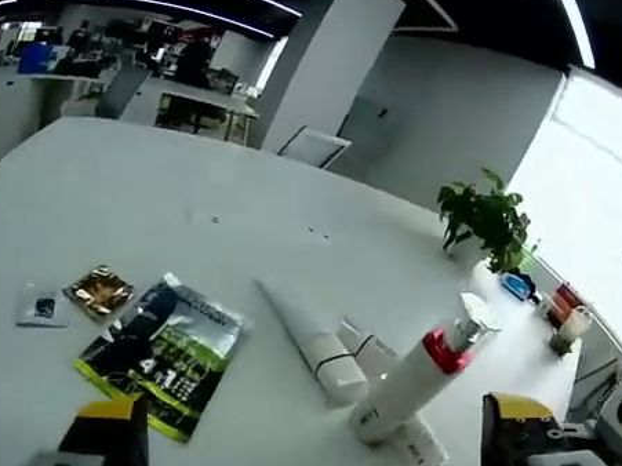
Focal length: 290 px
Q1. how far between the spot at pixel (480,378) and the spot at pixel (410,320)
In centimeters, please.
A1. About 17 cm

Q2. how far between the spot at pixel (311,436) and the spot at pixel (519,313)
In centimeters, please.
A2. About 94 cm

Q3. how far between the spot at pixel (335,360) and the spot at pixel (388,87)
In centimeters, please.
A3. About 371 cm

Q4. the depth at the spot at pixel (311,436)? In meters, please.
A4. About 0.21 m

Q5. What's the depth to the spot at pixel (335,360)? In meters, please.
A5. About 0.27 m

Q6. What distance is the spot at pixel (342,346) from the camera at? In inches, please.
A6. About 11 in

